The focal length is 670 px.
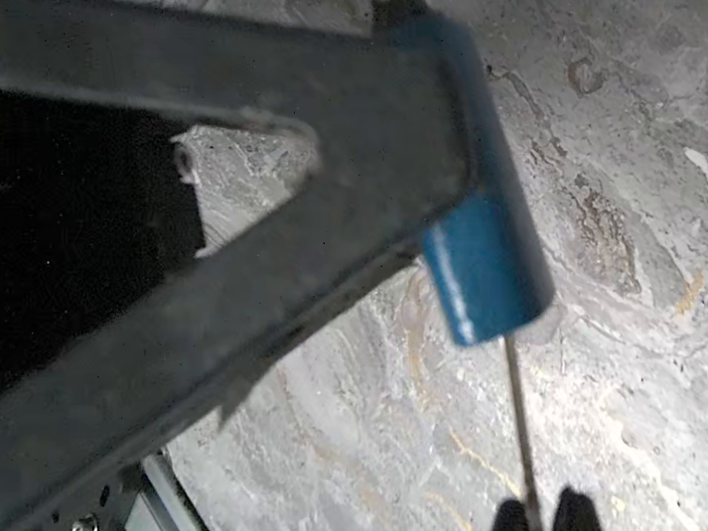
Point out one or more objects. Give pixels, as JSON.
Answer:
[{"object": "thin key", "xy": [517, 399]}]

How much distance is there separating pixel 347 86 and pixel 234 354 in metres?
0.027

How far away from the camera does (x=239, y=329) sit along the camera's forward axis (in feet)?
0.237

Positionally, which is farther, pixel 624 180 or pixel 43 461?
pixel 624 180

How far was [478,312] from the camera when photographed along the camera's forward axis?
74mm

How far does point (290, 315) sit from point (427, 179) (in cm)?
1.8

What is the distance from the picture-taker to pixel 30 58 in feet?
0.234

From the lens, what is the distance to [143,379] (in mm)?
73

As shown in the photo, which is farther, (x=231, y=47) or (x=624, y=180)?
(x=624, y=180)

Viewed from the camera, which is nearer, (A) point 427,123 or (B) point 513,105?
(A) point 427,123

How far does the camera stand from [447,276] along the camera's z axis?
0.075 m

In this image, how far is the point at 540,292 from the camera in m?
0.073

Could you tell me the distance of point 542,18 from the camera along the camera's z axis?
0.221 m

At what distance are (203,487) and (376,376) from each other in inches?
4.70

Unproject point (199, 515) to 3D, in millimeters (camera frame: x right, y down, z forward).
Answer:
(-65, 105, 363)

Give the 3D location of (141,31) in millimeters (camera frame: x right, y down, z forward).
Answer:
(-20, -22, 70)

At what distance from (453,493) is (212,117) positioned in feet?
0.669

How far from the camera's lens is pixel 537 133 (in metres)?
0.223
